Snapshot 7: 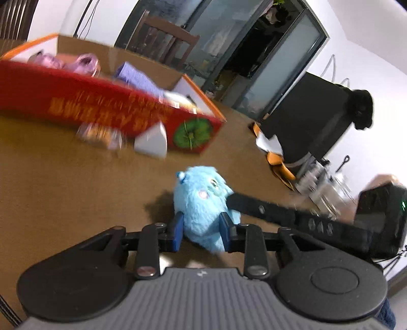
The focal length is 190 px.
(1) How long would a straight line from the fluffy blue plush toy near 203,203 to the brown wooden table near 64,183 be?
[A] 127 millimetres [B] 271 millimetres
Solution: A
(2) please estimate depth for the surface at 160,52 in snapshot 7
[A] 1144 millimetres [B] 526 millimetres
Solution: A
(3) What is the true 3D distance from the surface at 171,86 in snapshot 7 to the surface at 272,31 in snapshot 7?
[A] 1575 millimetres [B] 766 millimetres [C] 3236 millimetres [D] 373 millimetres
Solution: C
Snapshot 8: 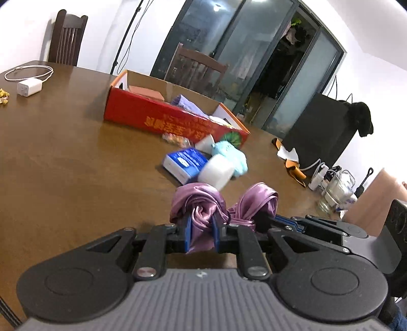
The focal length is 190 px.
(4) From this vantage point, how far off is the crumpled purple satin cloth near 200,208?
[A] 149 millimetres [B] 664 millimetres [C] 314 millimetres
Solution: A
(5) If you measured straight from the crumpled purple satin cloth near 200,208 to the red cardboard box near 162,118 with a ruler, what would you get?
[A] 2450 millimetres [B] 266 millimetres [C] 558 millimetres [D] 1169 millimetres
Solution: B
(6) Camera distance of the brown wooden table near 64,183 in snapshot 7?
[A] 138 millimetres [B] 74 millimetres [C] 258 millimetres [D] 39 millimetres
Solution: A
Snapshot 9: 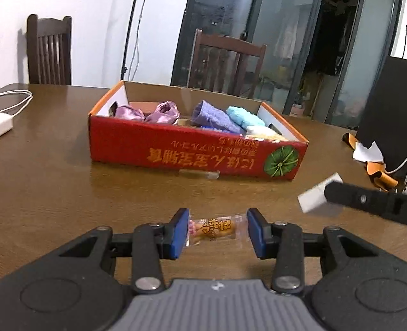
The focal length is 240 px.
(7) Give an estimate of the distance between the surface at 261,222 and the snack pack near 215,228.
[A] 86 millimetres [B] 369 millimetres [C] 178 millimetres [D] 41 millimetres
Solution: D
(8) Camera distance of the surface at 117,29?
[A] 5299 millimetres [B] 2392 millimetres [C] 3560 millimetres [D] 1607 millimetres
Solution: D
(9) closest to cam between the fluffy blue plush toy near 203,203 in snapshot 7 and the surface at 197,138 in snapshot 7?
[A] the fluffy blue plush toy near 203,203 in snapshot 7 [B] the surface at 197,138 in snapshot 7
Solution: A
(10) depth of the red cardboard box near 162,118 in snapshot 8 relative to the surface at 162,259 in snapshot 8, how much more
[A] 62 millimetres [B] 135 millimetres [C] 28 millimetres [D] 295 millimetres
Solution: D
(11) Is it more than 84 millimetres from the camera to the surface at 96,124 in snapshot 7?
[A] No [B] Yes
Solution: B
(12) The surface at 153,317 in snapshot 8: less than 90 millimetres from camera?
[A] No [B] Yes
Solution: B
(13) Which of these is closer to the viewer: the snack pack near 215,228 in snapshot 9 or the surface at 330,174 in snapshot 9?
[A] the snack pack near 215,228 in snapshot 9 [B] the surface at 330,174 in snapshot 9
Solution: A
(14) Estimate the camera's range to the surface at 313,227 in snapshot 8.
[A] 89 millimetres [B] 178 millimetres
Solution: B
